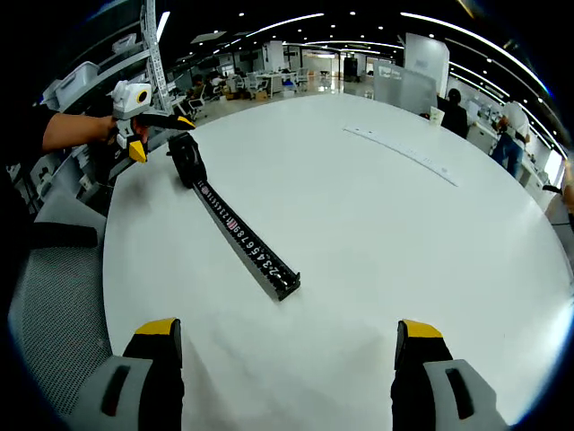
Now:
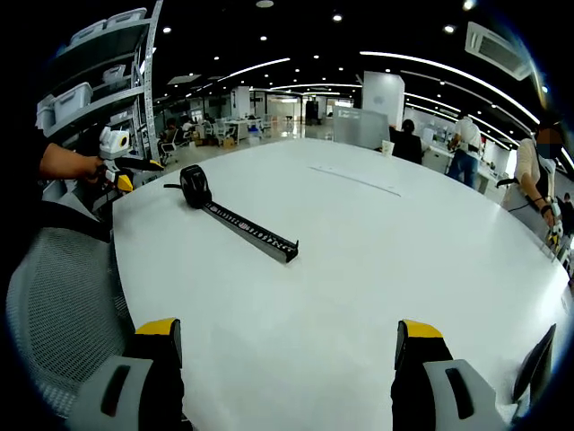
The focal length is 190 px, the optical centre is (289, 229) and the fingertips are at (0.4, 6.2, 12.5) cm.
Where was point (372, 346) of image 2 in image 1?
out of view
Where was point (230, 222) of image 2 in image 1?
[218, 215]
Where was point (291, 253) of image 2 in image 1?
[287, 288]
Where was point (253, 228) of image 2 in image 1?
[243, 231]
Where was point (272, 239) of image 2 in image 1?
[264, 256]
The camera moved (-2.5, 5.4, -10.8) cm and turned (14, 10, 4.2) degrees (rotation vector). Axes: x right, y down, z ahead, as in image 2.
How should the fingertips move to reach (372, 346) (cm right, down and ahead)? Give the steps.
Same point in image 1: out of view, so can't triangulate
Estimated depth ≈ 14.7 cm
Right of the camera ≈ 8.1 cm
Down from the camera ≈ 11.4 cm
Offset = (right, down, depth) - fingertips = (8.1, 11.4, 14.7) - (0.4, 6.2, 12.5) = (7.7, 5.2, 2.2) cm
Between the fingers? no
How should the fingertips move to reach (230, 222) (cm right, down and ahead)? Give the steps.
Same point in image 1: (218, 215)
Lens distortion: small
With the camera's turn undone = (218, 215) rotated by (-14, -10, -4.2) degrees = (176, 270)
Disparity in x = 176 - 230 = -54 px
Pixels from centre = 176 - 289 = -113 px
Depth = (focal length × move right - pixels from centre × move ahead) / disparity = (190 × (-2.5) - (-113) × (-10.8)) / (-54) = (-475 - 1220.4) / (-54) = -1695.4 / (-54) = 31.4 cm
Right of the camera ≈ -10.1 cm
Down from the camera ≈ -1.2 cm
Offset = (right, down, depth) - fingertips = (-10.1, -1.2, 31.4) - (0.4, 6.2, 12.5) = (-10.5, -7.4, 18.9) cm
Between the fingers? no
